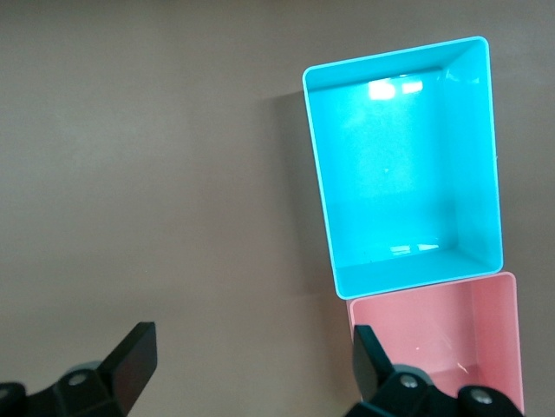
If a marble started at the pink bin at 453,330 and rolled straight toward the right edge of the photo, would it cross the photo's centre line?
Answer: No
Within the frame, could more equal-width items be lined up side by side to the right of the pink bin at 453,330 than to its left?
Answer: No
